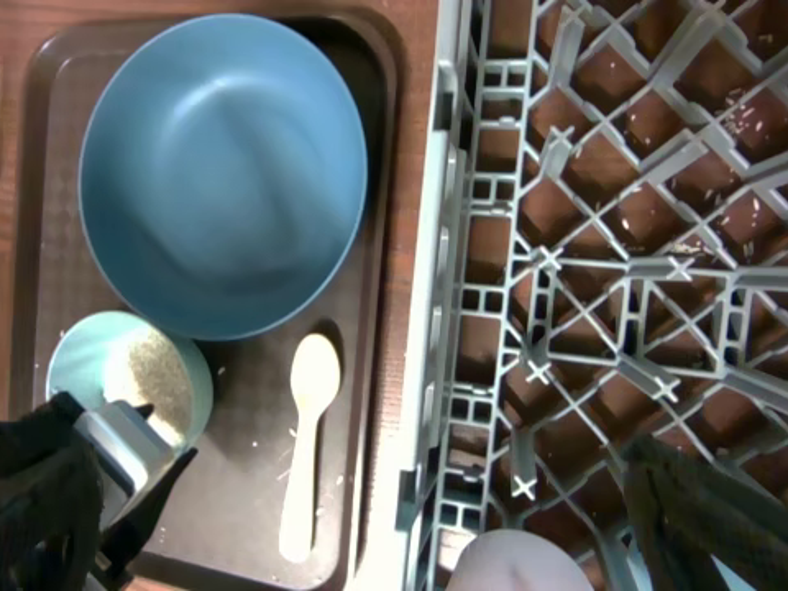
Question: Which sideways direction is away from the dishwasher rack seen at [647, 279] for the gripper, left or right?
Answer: left

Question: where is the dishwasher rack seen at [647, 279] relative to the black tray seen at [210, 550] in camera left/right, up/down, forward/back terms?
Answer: right by 26.8 cm / up by 19.8 cm / back by 9.8 cm

